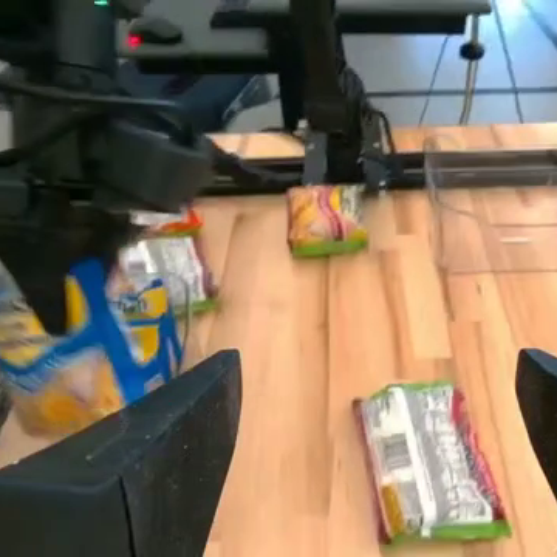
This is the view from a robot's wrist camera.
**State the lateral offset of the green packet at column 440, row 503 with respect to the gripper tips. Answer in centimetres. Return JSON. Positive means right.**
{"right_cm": 7.5}

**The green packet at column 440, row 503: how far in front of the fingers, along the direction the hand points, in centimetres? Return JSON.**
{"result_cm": 22.9}

